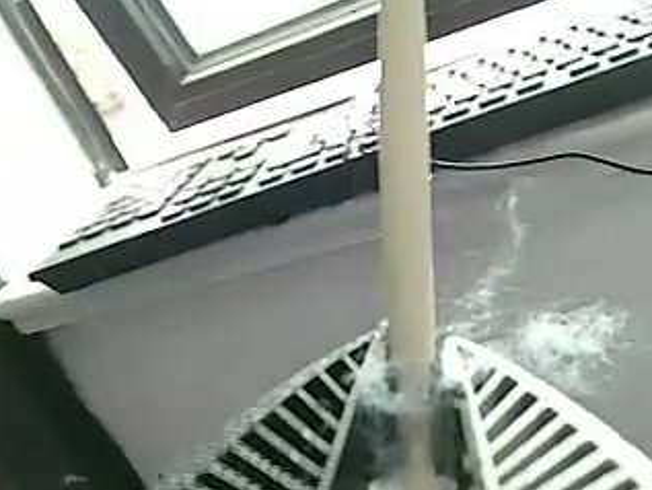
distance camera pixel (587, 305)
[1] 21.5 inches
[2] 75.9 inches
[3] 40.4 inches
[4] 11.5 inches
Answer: [1] 21.5 inches
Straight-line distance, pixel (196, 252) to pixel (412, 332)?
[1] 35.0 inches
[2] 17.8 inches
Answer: [2] 17.8 inches
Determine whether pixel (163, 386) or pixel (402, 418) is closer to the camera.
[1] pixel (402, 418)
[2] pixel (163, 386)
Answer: [1] pixel (402, 418)
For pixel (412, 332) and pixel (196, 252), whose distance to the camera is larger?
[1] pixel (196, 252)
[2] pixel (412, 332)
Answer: [1] pixel (196, 252)
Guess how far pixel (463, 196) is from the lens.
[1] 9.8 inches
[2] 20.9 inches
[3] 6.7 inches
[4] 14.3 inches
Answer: [2] 20.9 inches
